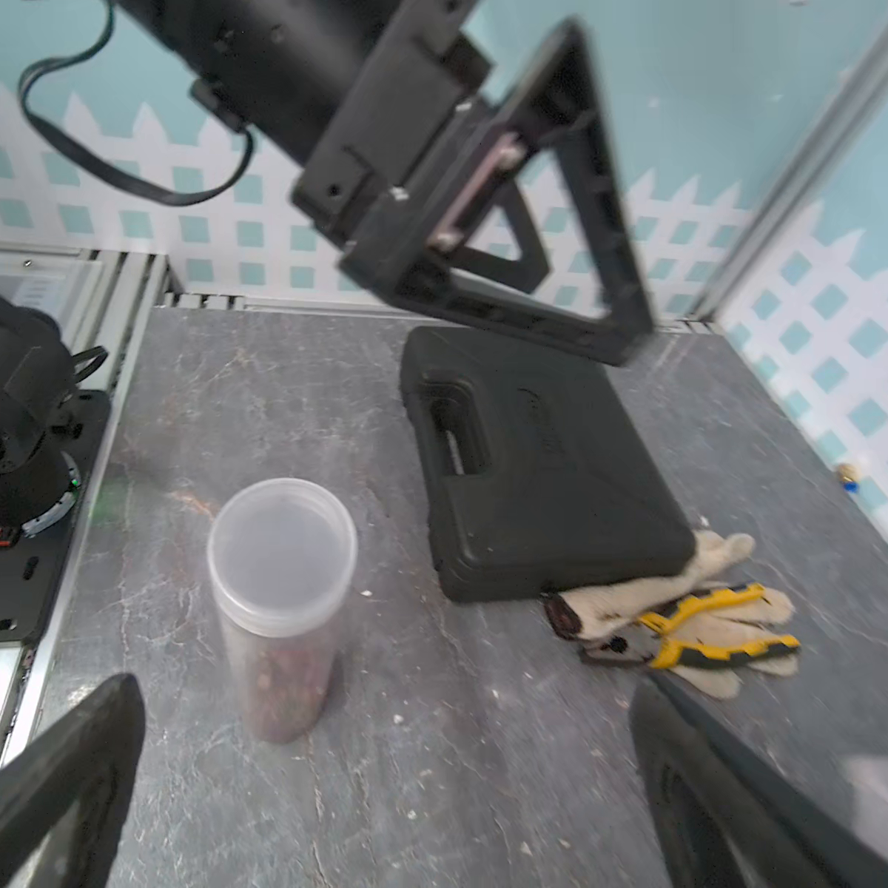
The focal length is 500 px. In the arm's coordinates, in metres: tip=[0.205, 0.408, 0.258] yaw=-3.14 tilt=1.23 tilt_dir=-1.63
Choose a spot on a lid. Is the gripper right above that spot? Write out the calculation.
Lid: pixel (283, 541)
Spot straight below the gripper: (310, 857)
Error right in the image ≈ -0.031 m
Error up in the image ≈ 0.071 m
Image right, in the arm's axes = (cos(yaw), sin(yaw)) = (cos(-3.14), sin(-3.14)) = (-1.000, -0.002)
Image up, in the arm's axes = (-sin(yaw), cos(yaw)) = (0.002, -1.000)
Move = error right × image right + error up × image up = -0.031 × (-1.000, -0.002) + 0.071 × (0.002, -1.000) = (0.031, -0.071) m
Goal = tip + move = (0.205, 0.408) + (0.031, -0.071) = (0.236, 0.337) m
Length of the move = √(0.031² + (-0.071)²) = 0.077 m
Lined up (within 0.02 m)? 0.077 ≥ 0.02, so no
